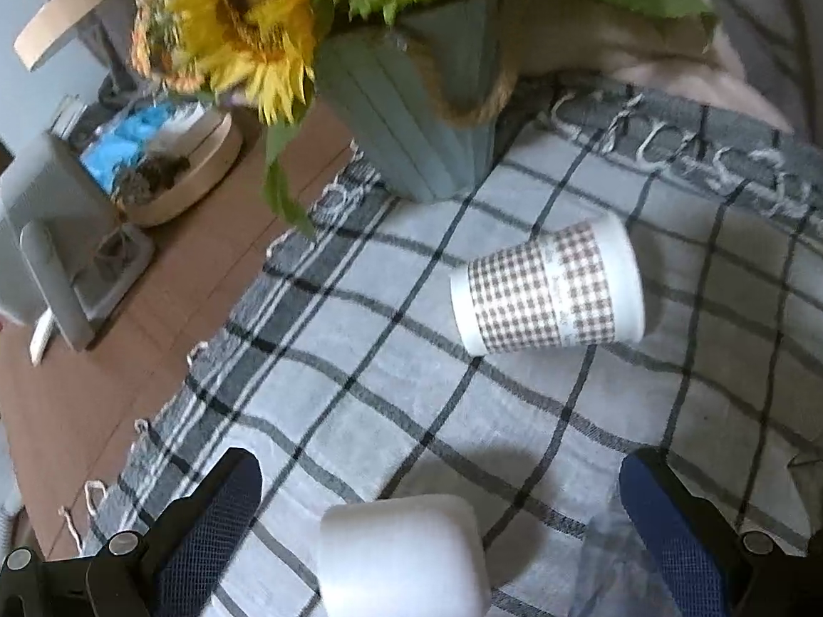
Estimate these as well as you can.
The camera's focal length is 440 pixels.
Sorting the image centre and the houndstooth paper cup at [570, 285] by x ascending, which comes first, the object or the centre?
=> The centre
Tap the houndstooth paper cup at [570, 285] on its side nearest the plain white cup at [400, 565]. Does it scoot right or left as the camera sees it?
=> Right
